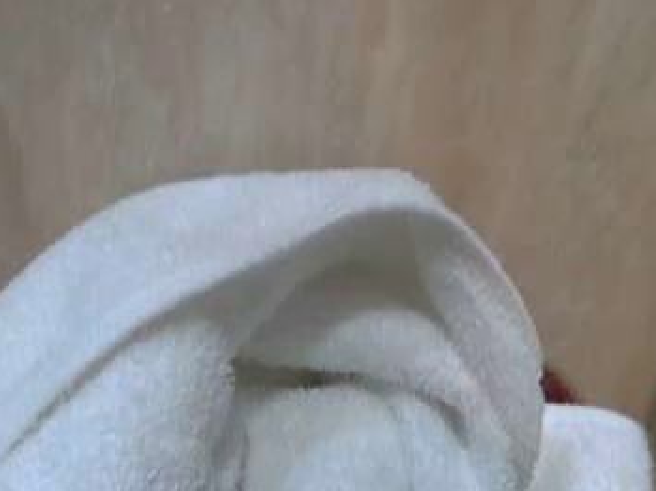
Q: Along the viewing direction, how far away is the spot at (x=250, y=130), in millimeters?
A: 276 mm
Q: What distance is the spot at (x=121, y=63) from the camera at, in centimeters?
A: 26.4 cm
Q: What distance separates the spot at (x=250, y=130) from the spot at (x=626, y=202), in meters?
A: 0.183 m
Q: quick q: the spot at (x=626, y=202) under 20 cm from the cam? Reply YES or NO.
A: NO
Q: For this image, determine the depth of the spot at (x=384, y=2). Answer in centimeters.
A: 26.0 cm
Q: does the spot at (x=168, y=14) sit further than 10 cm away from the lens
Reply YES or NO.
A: YES
